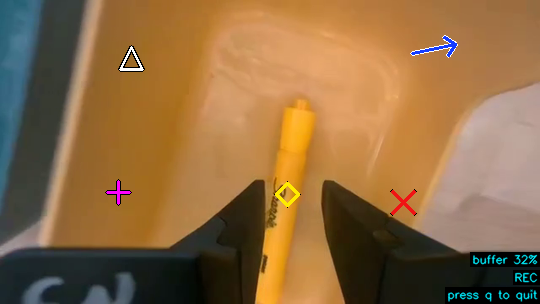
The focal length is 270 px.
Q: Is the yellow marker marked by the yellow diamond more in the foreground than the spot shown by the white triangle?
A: No
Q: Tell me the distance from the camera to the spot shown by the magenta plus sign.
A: Close to 0.126 meters.
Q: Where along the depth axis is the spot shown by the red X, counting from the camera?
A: It's roughly 0.134 meters from the lens.
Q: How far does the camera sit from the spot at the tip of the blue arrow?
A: 0.116 meters.
